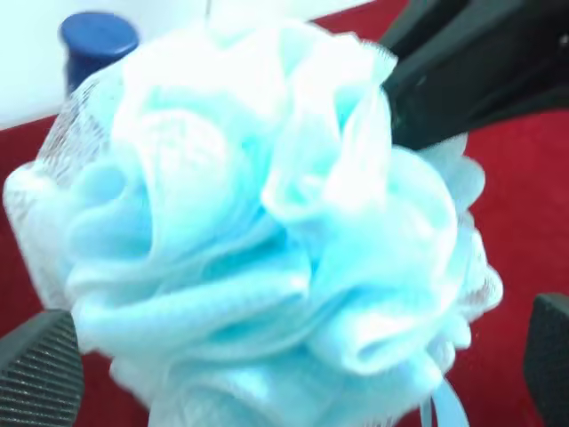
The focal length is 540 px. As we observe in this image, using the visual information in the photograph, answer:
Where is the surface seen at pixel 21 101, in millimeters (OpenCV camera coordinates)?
(-253, -107, 521)

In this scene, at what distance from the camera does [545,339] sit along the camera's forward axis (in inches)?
4.37

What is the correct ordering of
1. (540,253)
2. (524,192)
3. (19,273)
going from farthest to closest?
(524,192)
(540,253)
(19,273)

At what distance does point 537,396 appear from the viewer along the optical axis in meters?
0.115

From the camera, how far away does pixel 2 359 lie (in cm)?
9.3

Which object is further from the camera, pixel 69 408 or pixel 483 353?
pixel 483 353

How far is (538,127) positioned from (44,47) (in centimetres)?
62.0

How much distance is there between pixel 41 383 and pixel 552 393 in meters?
0.100

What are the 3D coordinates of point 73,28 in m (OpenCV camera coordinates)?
(-0.143, -0.124, 0.365)

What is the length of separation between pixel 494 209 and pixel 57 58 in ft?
1.620

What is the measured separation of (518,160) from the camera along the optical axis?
67.5 centimetres

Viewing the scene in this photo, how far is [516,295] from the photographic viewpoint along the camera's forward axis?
1.711 ft

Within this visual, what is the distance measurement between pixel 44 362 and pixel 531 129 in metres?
0.745

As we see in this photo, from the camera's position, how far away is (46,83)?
1.789 ft

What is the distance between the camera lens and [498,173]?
0.645 m

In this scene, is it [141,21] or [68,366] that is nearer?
[68,366]

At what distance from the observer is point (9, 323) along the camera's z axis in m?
0.395

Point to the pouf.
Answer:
[258,214]
